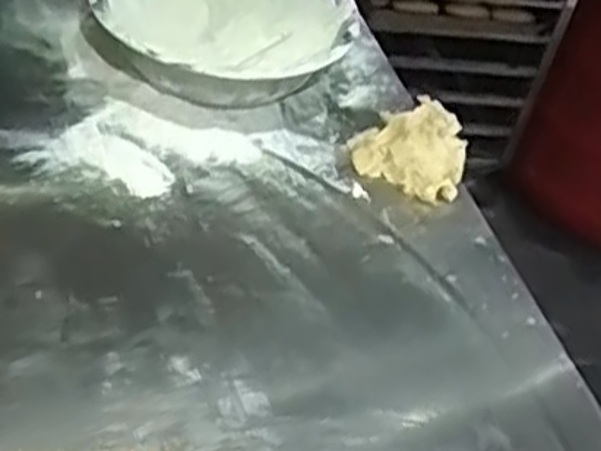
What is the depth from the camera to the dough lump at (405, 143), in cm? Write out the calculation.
Opposite edges: (344, 146), (466, 146)
Real span across the line of sight ≈ 12.3 cm
Span in the image = 466 - 344 = 122 px
Focal length ≈ 940 px
Depth = focal length · real span / span in the image = 940 · 12.3 / 122 = 94.8 cm
